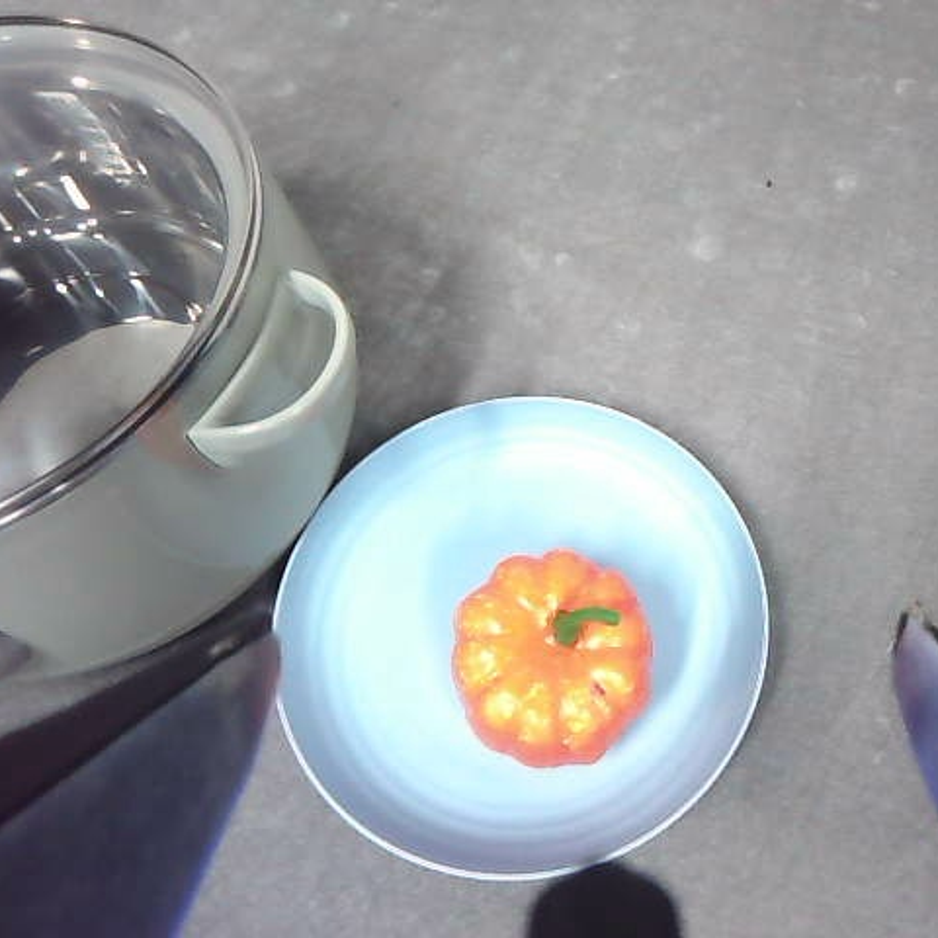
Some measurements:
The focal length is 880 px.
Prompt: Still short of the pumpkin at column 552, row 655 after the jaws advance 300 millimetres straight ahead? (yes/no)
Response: No.

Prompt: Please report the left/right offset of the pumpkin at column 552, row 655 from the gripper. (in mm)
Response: 13 left

